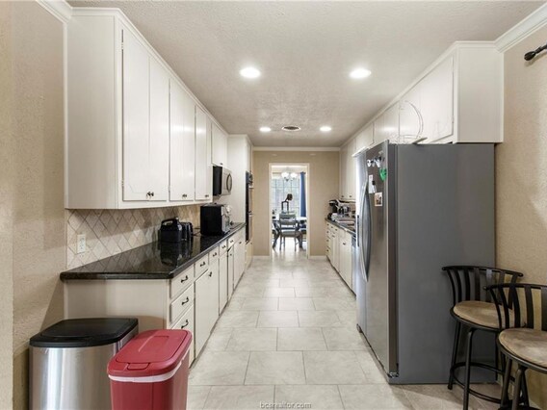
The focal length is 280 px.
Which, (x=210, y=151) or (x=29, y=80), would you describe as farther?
(x=210, y=151)

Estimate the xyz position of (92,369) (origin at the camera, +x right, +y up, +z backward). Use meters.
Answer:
(-0.91, -0.83, -1.45)

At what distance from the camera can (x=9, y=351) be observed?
57.3 inches

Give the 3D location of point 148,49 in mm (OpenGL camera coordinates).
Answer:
(-949, 1190, -2176)

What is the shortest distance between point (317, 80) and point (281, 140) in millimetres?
2947

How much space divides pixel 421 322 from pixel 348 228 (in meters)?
2.20

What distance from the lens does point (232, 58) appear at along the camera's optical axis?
2366mm

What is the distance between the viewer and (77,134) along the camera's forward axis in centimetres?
181

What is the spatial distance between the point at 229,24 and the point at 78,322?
2106mm

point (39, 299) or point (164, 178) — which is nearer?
point (39, 299)

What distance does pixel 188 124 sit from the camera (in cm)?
303

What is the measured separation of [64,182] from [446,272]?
270 cm

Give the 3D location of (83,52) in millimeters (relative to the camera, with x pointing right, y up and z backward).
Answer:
(-1193, 962, -1809)

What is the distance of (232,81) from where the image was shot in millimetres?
2826

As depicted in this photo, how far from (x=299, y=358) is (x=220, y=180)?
103 inches

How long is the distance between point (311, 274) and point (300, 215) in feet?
19.2

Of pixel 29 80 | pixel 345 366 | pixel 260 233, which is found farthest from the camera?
pixel 260 233

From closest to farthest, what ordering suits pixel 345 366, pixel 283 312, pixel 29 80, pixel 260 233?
pixel 29 80, pixel 345 366, pixel 283 312, pixel 260 233

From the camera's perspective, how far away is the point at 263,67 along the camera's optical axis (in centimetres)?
253

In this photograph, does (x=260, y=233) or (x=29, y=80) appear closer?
(x=29, y=80)

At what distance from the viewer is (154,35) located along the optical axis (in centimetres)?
208

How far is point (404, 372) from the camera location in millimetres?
2034

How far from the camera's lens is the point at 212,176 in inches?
159
